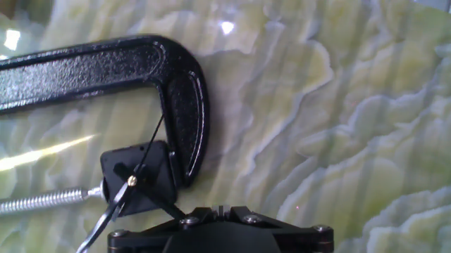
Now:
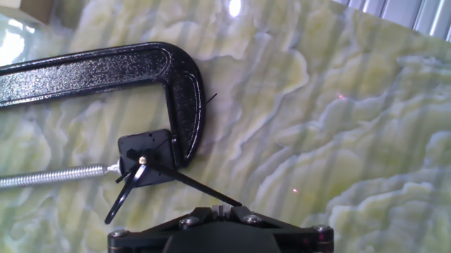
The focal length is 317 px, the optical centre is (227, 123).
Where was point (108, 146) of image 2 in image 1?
[88, 164]
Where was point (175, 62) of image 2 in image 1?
[170, 59]
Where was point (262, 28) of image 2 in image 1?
[274, 16]
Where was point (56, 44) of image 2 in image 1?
[22, 42]
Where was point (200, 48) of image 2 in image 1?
[200, 41]
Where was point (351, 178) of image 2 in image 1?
[391, 193]
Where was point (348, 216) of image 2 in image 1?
[390, 239]
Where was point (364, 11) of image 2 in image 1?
out of view
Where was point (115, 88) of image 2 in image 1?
[97, 93]
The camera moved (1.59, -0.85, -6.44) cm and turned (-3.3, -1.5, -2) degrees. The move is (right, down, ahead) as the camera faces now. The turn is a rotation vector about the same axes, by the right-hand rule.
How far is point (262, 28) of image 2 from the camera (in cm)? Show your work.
Same point in image 1: (274, 16)
Lens distortion: small
Corrected for the turn = (274, 16) rotated by (3.3, 1.5, 2) degrees = (288, -3)
Disparity in y = -3 - 28 = -31 px
Pixels from centre = -3 - 123 = -126 px
Depth = (focal length × move down - pixels from centre × move ahead) / disparity = (317 × (-0.85) - (-126) × (-6.44)) / (-31) = (-269.45 - 811.44) / (-31) = -1080.89 / (-31) = 34.9 cm
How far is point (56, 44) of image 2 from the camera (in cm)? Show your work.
Same point in image 1: (22, 42)
Lens distortion: small
Corrected for the turn = (22, 42) rotated by (3.3, 1.5, 2) degrees = (33, 17)
Disparity in y = 17 - 44 = -27 px
Pixels from centre = 17 - 123 = -106 px
Depth = (focal length × move down - pixels from centre × move ahead) / disparity = (317 × (-0.85) - (-106) × (-6.44)) / (-27) = (-269.45 - 682.64) / (-27) = -952.09 / (-27) = 35.3 cm
